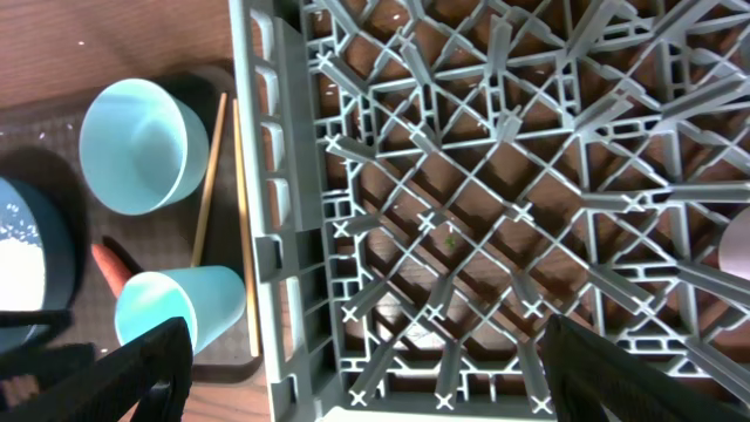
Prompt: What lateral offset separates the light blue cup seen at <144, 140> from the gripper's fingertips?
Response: 228 millimeters to the left

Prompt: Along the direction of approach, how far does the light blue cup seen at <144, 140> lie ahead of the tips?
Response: 297 millimeters

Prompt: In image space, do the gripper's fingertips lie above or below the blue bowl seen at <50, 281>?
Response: below

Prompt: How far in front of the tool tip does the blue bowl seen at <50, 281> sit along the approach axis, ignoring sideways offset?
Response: 244 millimeters

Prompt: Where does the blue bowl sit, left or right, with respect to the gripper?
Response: left

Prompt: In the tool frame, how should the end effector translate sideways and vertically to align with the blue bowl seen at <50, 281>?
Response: 328 millimeters to the left, 155 millimeters down

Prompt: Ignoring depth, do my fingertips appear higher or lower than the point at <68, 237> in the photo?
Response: lower

